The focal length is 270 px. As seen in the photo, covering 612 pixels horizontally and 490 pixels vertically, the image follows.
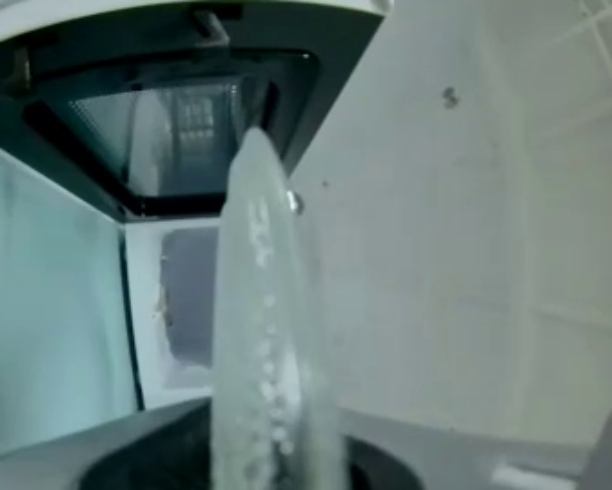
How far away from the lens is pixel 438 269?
3.233 m

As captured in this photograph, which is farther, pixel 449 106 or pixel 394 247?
pixel 394 247

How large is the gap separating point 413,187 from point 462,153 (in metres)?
0.758

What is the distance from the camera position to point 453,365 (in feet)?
9.728

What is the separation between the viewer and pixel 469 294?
2.882 meters

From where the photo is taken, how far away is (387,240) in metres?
3.896

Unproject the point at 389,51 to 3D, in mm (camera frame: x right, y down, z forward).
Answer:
(1156, -2398, 3157)

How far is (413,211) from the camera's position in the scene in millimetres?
3516

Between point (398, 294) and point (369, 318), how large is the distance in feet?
2.245

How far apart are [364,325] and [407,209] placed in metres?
1.859

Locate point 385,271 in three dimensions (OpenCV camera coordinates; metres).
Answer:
(1.127, 0.360, 3.934)

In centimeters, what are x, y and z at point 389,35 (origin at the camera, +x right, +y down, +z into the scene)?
(116.0, -256.3, 303.9)

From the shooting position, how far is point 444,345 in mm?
3100

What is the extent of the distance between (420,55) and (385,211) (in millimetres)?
1988

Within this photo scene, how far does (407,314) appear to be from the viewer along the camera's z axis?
3.600 m

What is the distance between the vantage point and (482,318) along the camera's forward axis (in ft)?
8.978

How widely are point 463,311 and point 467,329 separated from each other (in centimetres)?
19.8

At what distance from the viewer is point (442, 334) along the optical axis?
3.136 meters

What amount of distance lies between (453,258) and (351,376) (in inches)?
100.85
